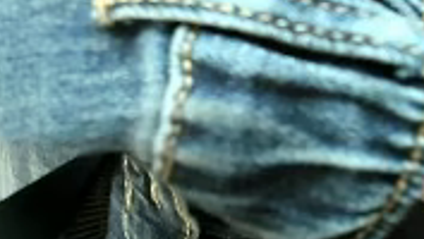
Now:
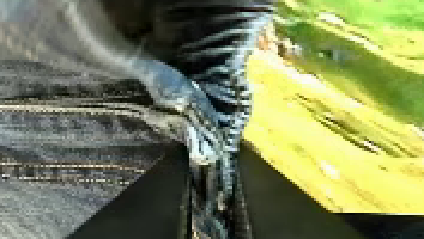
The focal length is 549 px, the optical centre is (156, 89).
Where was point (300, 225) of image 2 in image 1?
on the gripper
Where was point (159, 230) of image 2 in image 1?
on the gripper
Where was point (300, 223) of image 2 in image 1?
on the gripper
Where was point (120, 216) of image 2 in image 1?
on the gripper
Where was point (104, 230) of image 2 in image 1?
on the gripper
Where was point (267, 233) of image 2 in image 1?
on the gripper
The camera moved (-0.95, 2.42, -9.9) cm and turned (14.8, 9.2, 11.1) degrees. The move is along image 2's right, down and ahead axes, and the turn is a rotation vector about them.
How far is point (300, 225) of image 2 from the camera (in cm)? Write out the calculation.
Same point in image 1: it moves with the camera, so can't triangulate
Estimated depth ≈ 11.0 cm
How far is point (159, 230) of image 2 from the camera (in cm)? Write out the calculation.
Same point in image 1: it moves with the camera, so can't triangulate
Estimated depth ≈ 10.8 cm
